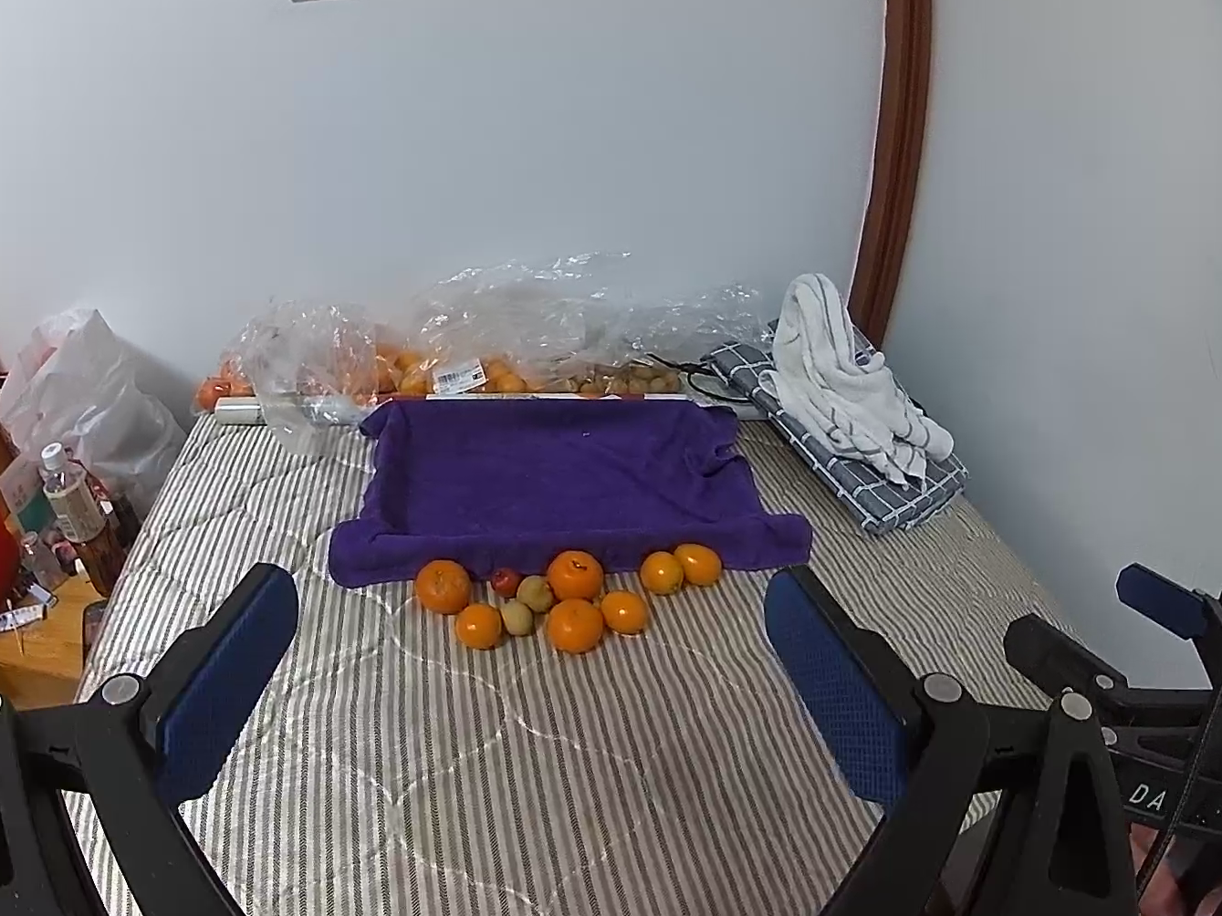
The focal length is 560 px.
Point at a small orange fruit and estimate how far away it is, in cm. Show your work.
Position in the image: (443, 588)
Edge pixels: (414, 587), (470, 587)
Size in pixels = 470 - 414 = 56 px
Actual size ≈ 4.1 cm
Depth = focal length * actual size / size in pixels = 560 * 4.1 / 56 = 41.0 cm
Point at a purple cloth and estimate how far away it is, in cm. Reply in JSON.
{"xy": [484, 484], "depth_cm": 52.2}
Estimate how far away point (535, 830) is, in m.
0.254
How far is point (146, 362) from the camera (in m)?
0.658
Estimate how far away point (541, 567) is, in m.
0.425
